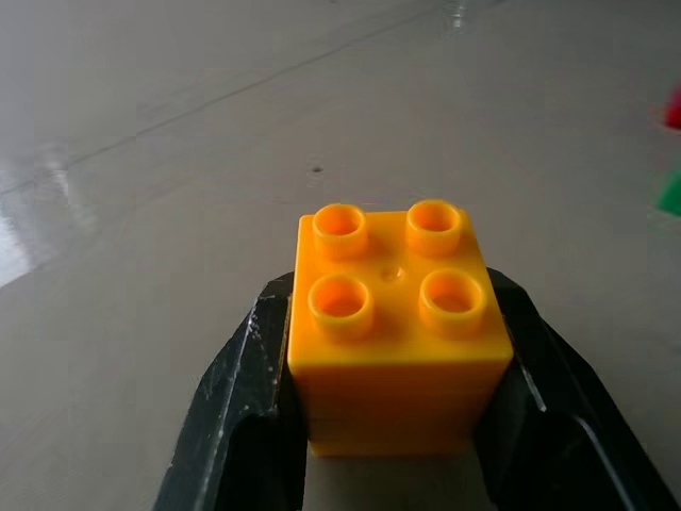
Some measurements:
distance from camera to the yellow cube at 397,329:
6.4 centimeters
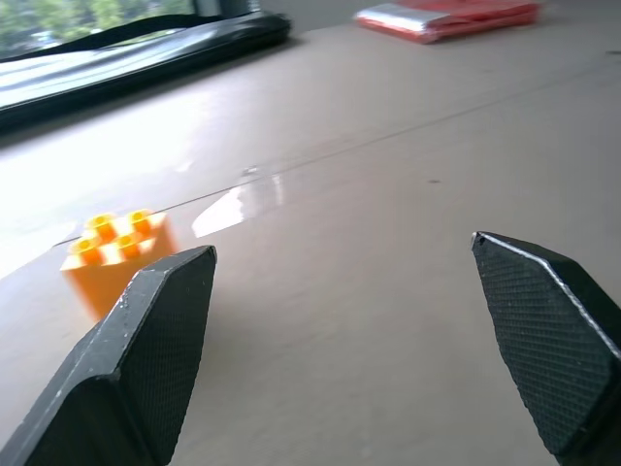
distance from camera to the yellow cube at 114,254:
16.1 centimeters
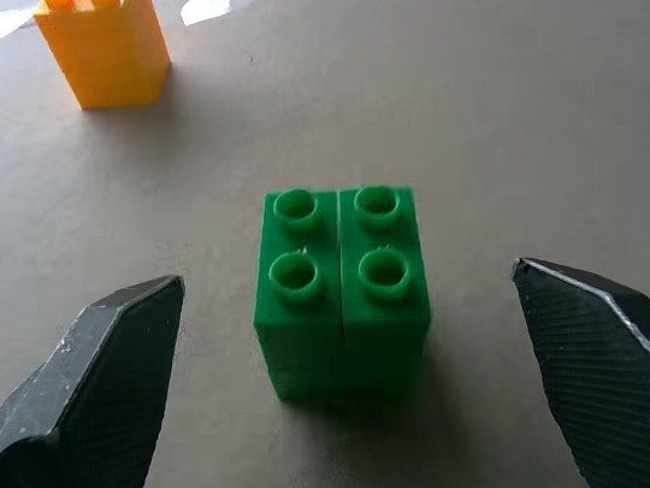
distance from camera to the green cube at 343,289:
9.2 centimeters
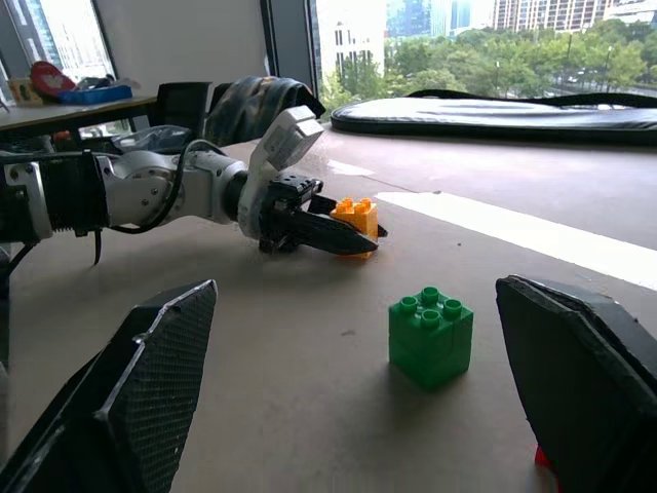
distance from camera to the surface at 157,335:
7.0 centimeters
